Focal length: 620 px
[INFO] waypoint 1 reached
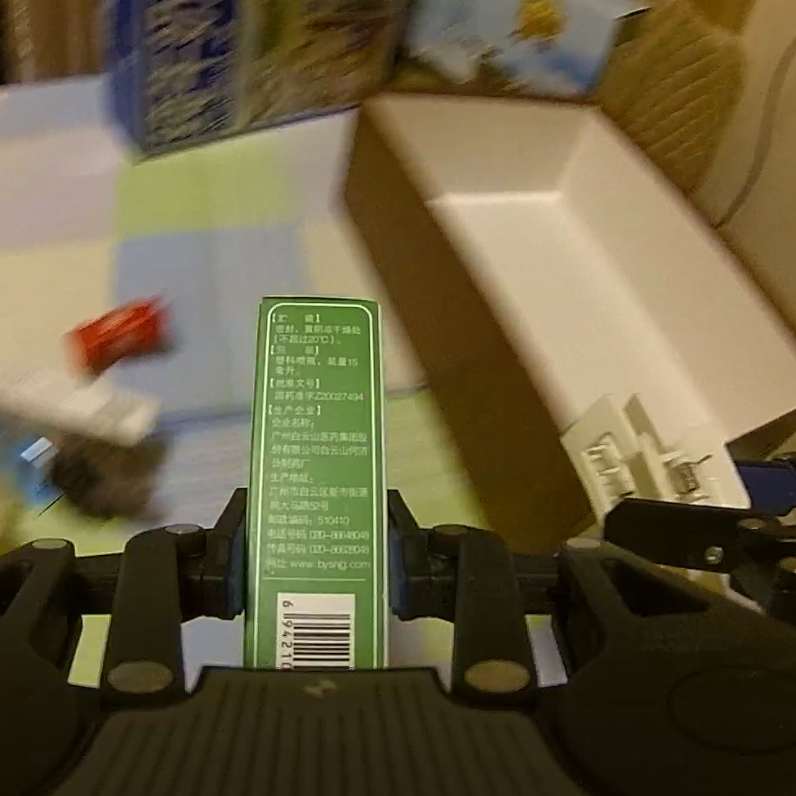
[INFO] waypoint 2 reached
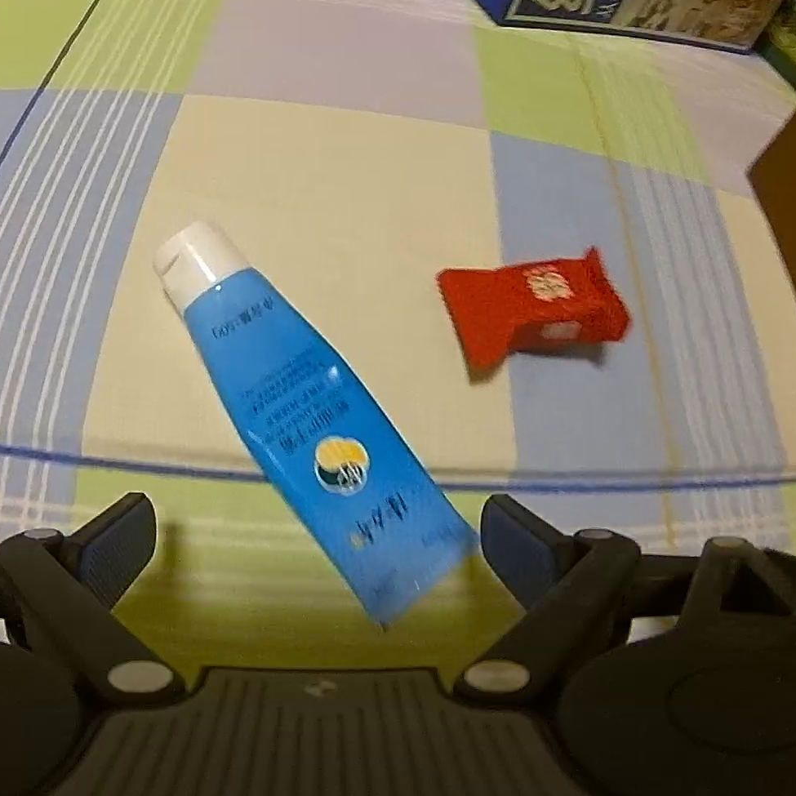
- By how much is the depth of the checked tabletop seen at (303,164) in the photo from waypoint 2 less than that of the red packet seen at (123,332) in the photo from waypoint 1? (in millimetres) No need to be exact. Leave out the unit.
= 120
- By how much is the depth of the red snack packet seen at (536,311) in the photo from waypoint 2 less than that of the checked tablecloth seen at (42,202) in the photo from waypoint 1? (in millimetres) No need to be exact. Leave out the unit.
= 263
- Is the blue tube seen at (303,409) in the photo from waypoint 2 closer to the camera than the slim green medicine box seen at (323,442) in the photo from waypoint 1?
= No
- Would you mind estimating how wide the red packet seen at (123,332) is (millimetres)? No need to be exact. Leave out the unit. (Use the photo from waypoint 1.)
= 34
